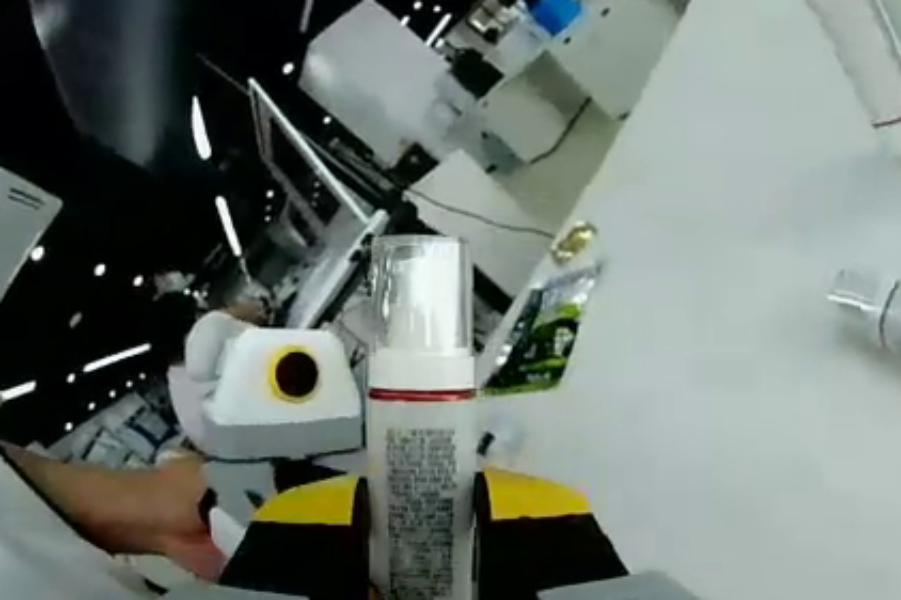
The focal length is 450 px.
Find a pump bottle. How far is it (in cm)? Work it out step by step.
Location: (421, 449)
Edge pixels: (368, 441), (477, 441)
Size in the image = 477 - 368 = 109 px
Real size ≈ 2.6 cm
Distance = focal length × real size / size in the image = 450 × 2.6 / 109 = 10.7 cm
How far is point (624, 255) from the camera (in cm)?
41.1
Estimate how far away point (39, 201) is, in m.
1.965
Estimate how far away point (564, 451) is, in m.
0.300
